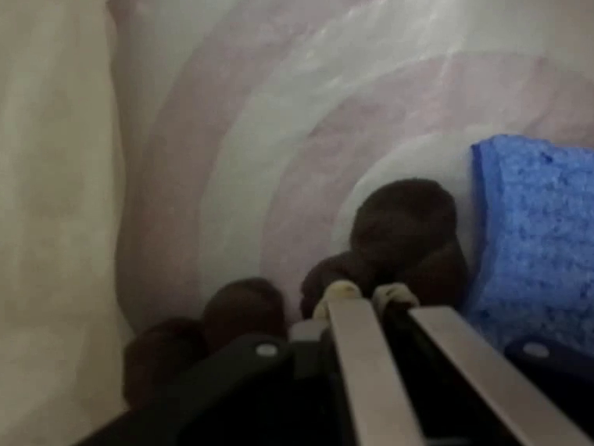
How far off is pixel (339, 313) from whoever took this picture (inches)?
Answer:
5.4 in
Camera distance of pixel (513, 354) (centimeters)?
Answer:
12.8 cm
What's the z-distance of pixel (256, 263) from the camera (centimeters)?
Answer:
18.3 cm
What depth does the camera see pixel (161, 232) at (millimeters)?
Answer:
183 mm
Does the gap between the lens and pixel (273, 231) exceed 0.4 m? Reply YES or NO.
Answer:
NO
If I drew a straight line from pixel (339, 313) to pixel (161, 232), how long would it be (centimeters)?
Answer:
7.2 cm
